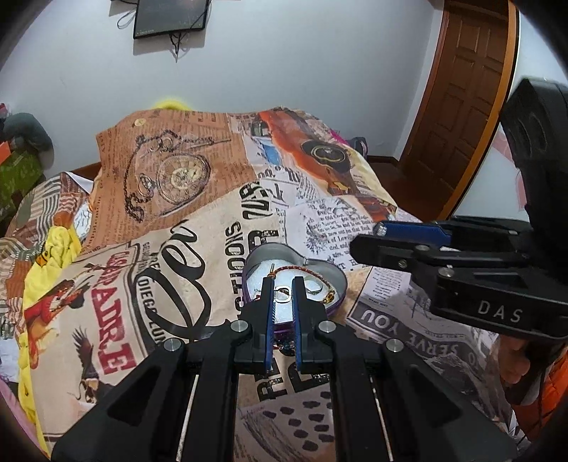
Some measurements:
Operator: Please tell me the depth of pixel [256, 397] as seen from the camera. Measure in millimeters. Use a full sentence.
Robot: Measured from the camera, pixel [256, 397] is 131 millimeters away.
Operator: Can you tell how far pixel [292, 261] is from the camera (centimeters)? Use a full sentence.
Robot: The depth of pixel [292, 261] is 22.5 centimeters.
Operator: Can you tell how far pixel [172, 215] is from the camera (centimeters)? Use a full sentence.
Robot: The distance between the lens and pixel [172, 215] is 39.0 centimeters.
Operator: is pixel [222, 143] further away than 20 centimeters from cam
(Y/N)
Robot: Y
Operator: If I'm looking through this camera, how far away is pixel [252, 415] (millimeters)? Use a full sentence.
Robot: The camera is separated from pixel [252, 415] by 118 millimeters.
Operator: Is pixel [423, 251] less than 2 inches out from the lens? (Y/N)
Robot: N
